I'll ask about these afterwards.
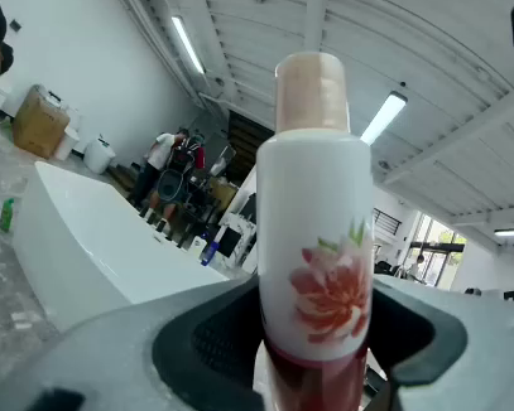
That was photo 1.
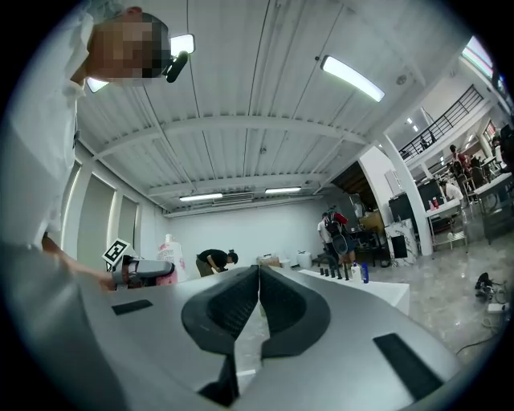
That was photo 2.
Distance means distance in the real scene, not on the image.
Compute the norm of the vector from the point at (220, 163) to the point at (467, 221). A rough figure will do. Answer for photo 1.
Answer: Around 554 cm
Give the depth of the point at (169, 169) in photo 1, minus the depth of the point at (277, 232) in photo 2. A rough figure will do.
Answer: -158 cm
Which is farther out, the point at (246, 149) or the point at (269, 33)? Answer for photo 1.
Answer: The point at (246, 149)
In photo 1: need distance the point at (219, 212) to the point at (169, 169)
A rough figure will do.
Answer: Around 144 cm
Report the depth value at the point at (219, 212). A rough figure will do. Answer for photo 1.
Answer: Around 408 cm
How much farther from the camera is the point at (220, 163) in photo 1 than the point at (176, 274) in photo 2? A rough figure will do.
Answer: 418 cm
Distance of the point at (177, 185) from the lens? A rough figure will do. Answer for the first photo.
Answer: Around 299 cm
